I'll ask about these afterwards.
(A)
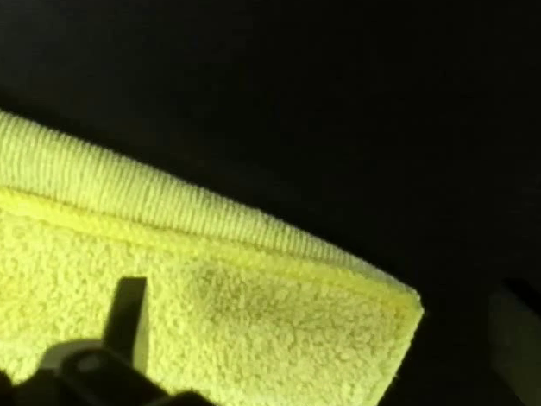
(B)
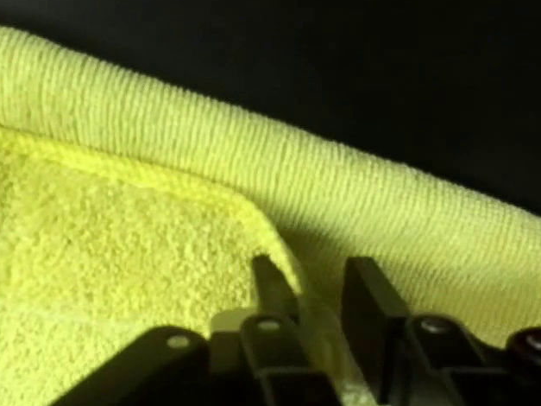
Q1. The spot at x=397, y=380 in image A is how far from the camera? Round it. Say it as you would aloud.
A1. Twenty-two centimetres.

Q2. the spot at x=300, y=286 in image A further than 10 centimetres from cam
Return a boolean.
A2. True

